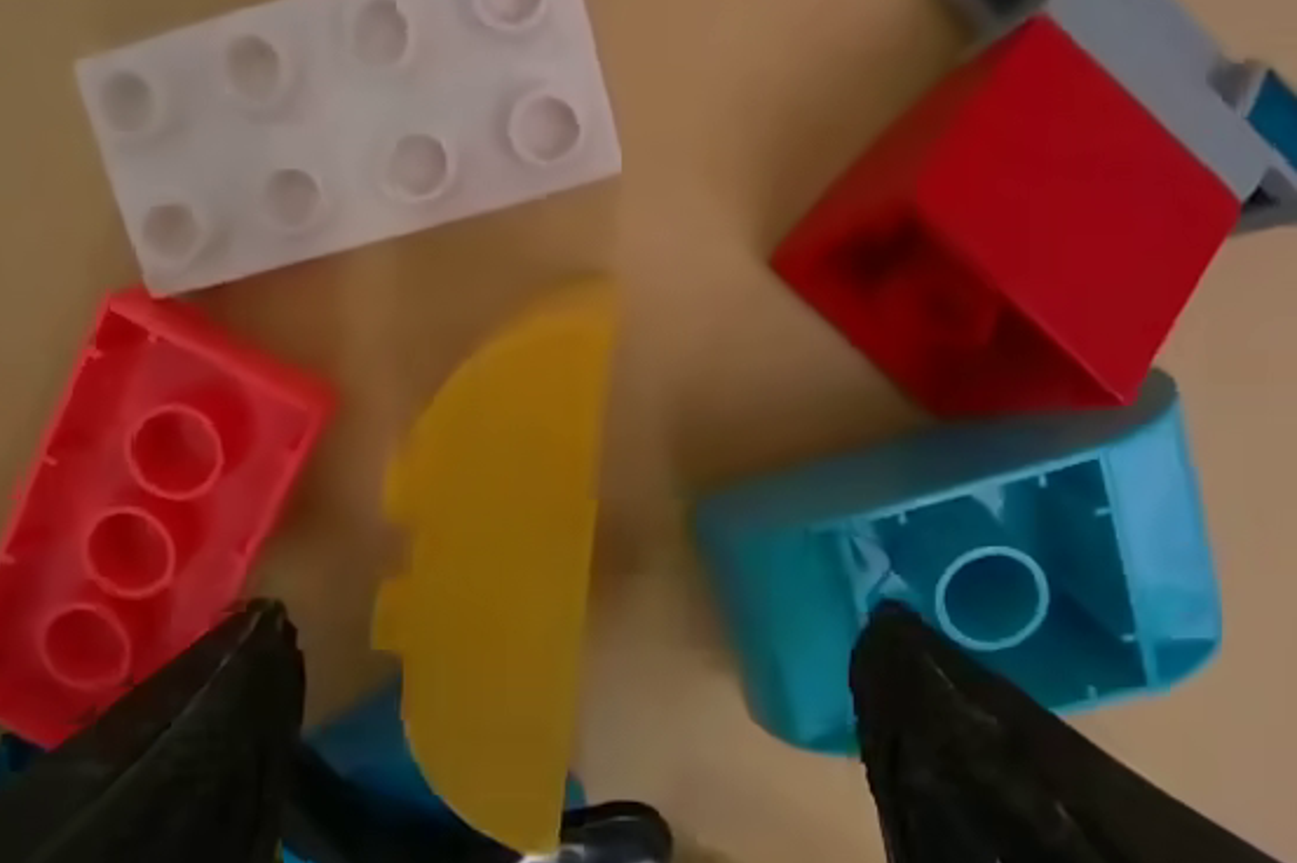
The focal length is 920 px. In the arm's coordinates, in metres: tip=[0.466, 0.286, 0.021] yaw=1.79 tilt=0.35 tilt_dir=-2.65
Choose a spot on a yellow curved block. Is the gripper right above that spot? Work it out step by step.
Yellow curved block: at (512, 549)
Spot straight below the gripper: (578, 619)
Gap right in the image ≈ -0.007 m
Gap up in the image ≈ 0.008 m
Image right, in the arm's axes = (cos(yaw), sin(yaw)) = (cos(1.79), sin(1.79)) = (-0.217, 0.976)
Image up, in the arm's axes = (-sin(yaw), cos(yaw)) = (-0.976, -0.217)
Move = gap right × image right + gap up × image up = -0.007 × (-0.217, 0.976) + 0.008 × (-0.976, -0.217) = (-0.006, -0.009) m
Target = tip + move = (0.466, 0.286) + (-0.006, -0.009) = (0.460, 0.277) m
Distance to move = √((-0.006)² + (-0.009)²) = 0.011 m
Lined up (within 0.02 m)? 0.011 < 0.02, so yes
